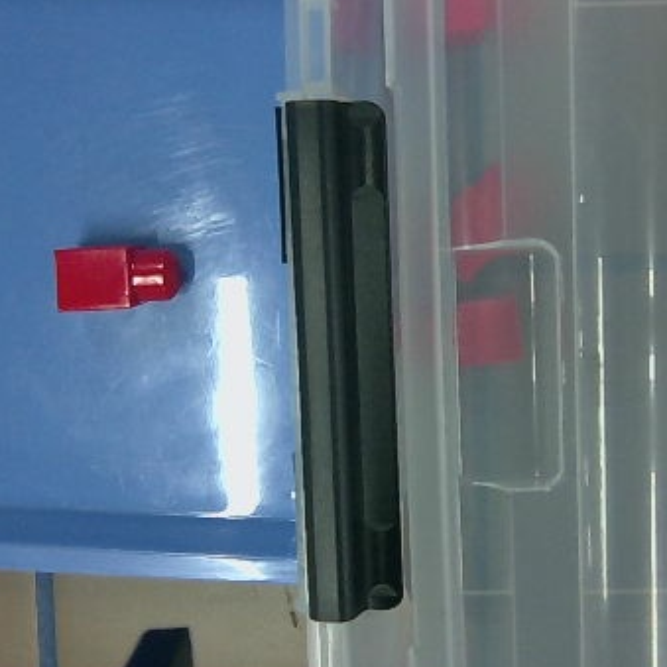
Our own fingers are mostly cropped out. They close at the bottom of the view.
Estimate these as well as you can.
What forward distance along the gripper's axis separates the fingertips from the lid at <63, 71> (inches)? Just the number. 12.8
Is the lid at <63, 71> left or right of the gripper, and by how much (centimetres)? 18.5 to the left
